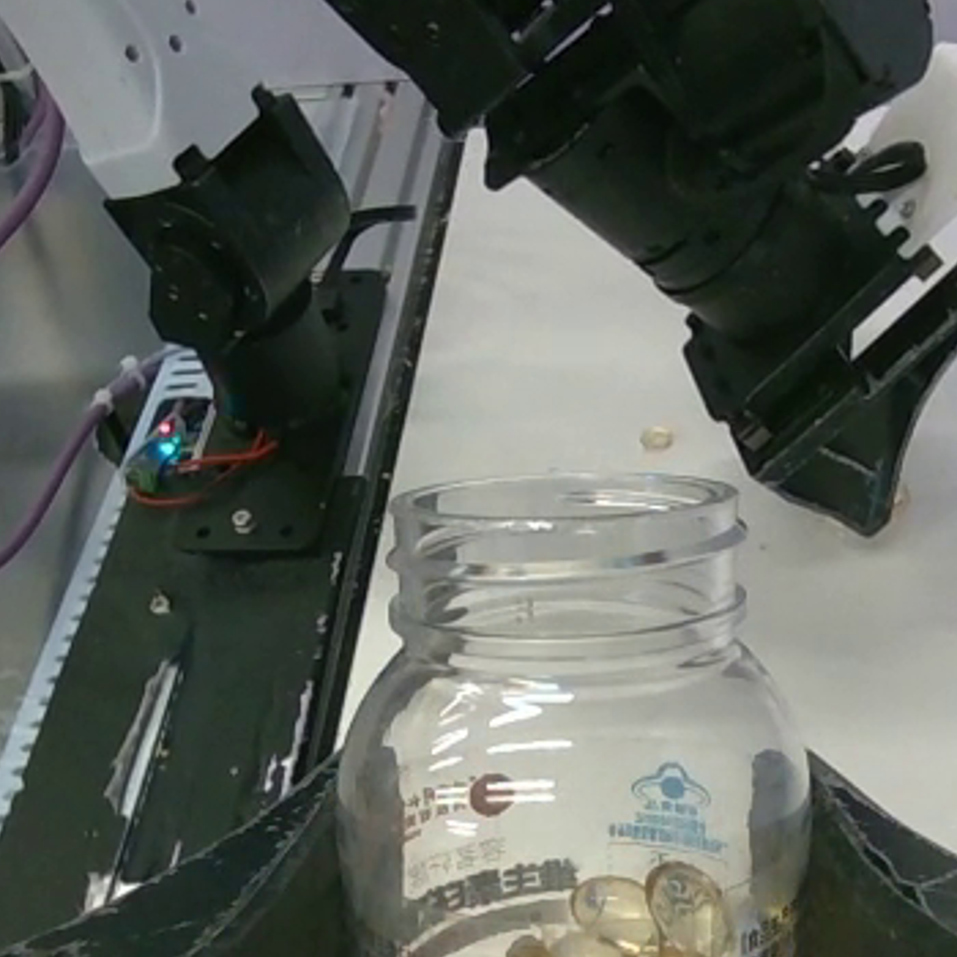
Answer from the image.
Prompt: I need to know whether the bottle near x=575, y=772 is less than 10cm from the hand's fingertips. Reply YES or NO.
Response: YES

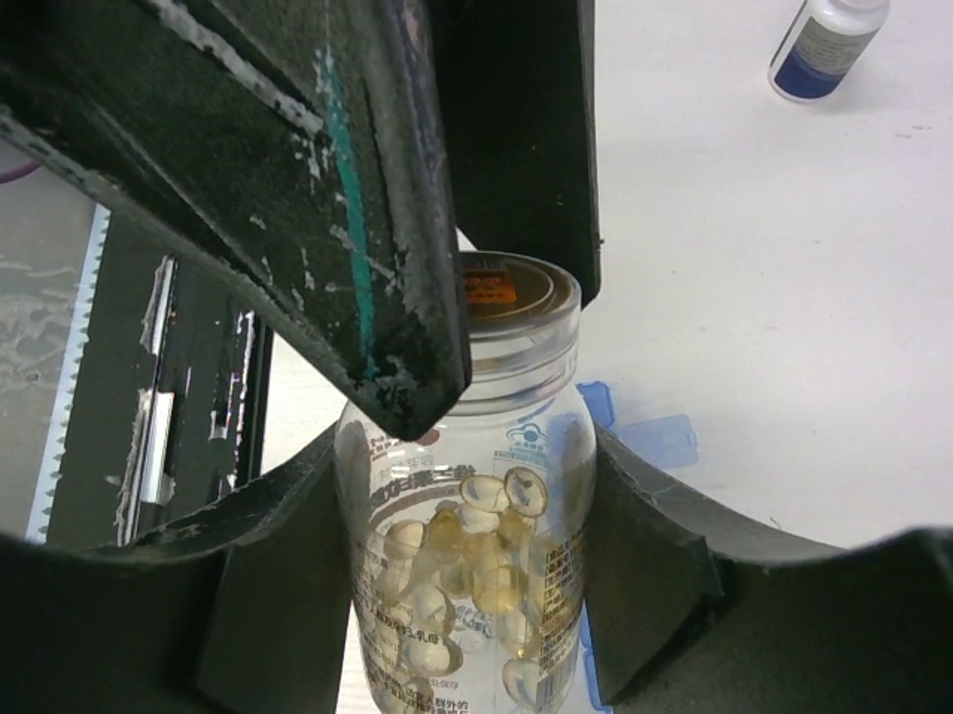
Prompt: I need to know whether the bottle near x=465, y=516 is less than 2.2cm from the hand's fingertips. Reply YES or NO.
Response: NO

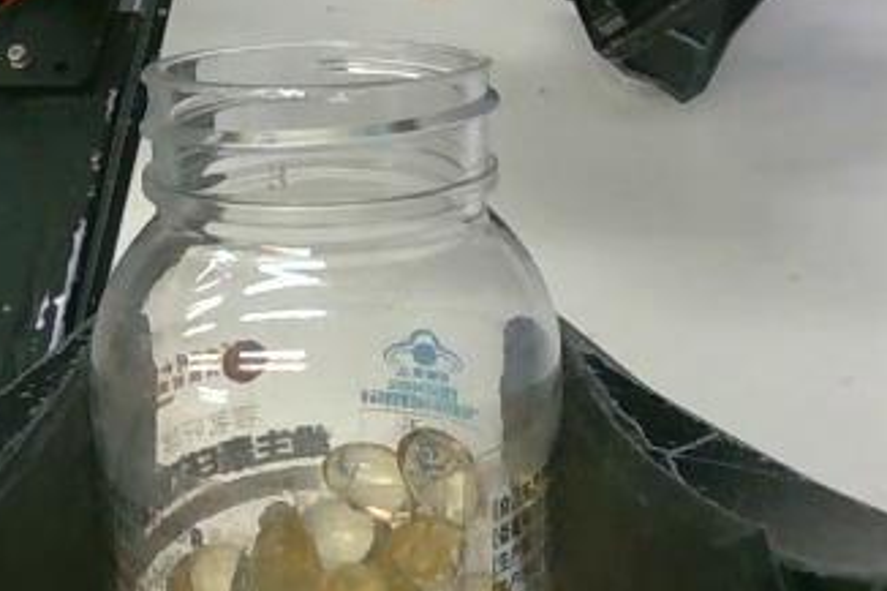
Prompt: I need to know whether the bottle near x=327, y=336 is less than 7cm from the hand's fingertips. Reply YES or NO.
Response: YES

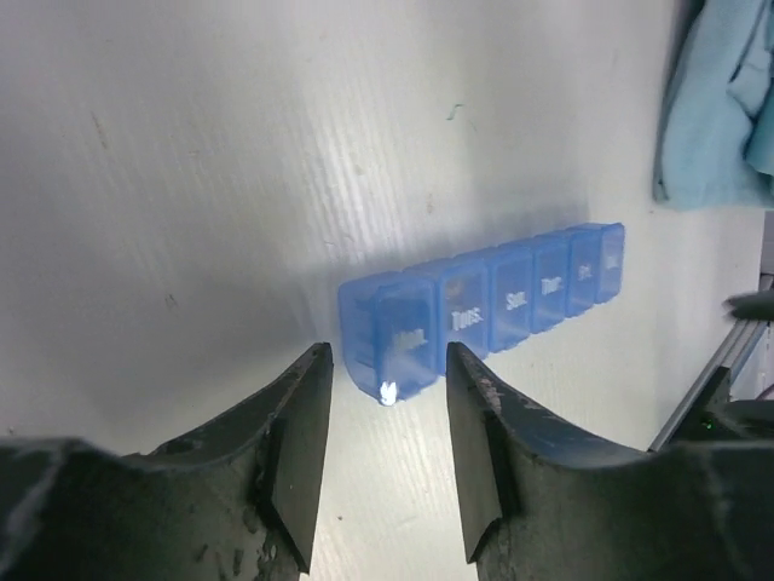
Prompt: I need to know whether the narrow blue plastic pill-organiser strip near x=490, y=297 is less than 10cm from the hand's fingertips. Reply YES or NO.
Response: YES

